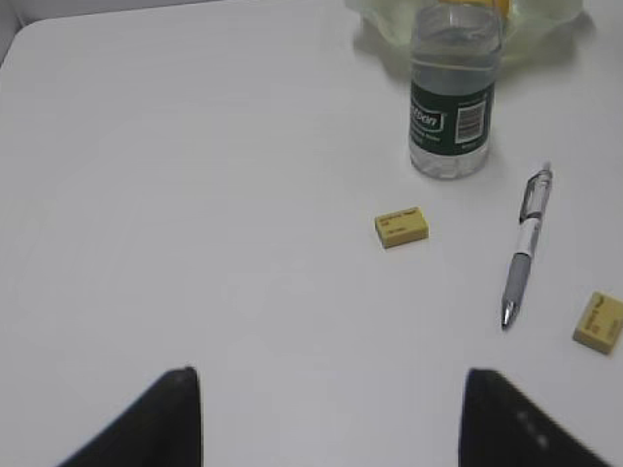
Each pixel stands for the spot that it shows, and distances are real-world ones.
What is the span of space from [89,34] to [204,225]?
31.9 cm

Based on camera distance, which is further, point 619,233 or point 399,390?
point 619,233

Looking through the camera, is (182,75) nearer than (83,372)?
No

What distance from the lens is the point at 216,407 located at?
388mm

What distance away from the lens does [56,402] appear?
40.3cm

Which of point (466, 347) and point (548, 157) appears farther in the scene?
point (548, 157)

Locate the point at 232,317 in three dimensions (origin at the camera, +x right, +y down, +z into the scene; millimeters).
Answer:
(-52, 55, 430)

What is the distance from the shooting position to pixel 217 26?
671 millimetres

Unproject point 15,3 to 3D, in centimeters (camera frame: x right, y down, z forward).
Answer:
(-30.8, -24.0, 69.6)

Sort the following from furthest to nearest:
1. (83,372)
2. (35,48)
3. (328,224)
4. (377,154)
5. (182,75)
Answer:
(35,48) → (182,75) → (377,154) → (328,224) → (83,372)

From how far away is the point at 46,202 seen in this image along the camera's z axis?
0.525 meters

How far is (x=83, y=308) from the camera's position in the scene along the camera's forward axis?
44.9 centimetres

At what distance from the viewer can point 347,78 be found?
23.19 inches

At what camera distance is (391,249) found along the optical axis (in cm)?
45.2

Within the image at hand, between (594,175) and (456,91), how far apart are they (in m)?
0.129

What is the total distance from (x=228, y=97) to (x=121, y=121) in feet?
0.317

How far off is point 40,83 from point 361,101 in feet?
1.021

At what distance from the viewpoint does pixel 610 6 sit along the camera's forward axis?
614 mm

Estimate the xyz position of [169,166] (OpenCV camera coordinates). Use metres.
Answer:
(-0.116, -0.055, 0.537)

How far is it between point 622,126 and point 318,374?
307 millimetres

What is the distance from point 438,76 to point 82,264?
28.0 centimetres

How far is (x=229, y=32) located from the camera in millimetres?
661

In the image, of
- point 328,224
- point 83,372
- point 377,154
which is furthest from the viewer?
point 377,154
